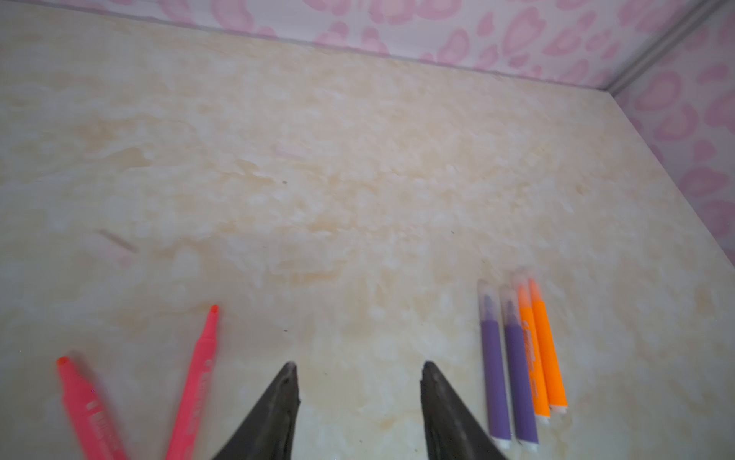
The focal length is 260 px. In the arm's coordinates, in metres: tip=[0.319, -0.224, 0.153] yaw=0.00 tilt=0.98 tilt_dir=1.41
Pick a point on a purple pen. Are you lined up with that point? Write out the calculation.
Purple pen: pixel (496, 398)
Going straight down, the gripper lands at: (315, 379)
Offset right in the picture ≈ 0.165 m
Offset up in the picture ≈ -0.016 m
Picture right, in the arm's axes = (cos(yaw), sin(yaw)) = (cos(0.00), sin(0.00)) = (1.000, 0.000)
Picture up, in the arm's axes = (-sin(yaw), cos(yaw)) = (0.000, 1.000)
Move = offset right · picture right + offset up · picture up = 0.165 · (1.000, 0.000) + (-0.016) · (0.000, 1.000) = (0.165, -0.016) m
Target = tip + move = (0.319, -0.224) + (0.165, -0.016) = (0.484, -0.240) m
Distance to move = √(0.165² + (-0.016)²) = 0.166 m
Lined up (within 0.02 m)? 0.166 ≥ 0.02, so no
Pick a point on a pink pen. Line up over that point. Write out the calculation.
Pink pen: pixel (95, 433)
Going straight down, the gripper lands at: (315, 379)
Offset right in the picture ≈ -0.144 m
Offset up in the picture ≈ -0.028 m
Picture right, in the arm's axes = (cos(yaw), sin(yaw)) = (cos(0.00), sin(0.00)) = (1.000, 0.000)
Picture up, in the arm's axes = (-sin(yaw), cos(yaw)) = (0.000, 1.000)
Move = offset right · picture right + offset up · picture up = -0.144 · (1.000, 0.000) + (-0.028) · (0.000, 1.000) = (-0.144, -0.028) m
Target = tip + move = (0.319, -0.224) + (-0.144, -0.028) = (0.175, -0.252) m
Distance to move = √((-0.144)² + (-0.028)²) = 0.147 m
Already lined up (within 0.02 m)? 0.147 ≥ 0.02, so no
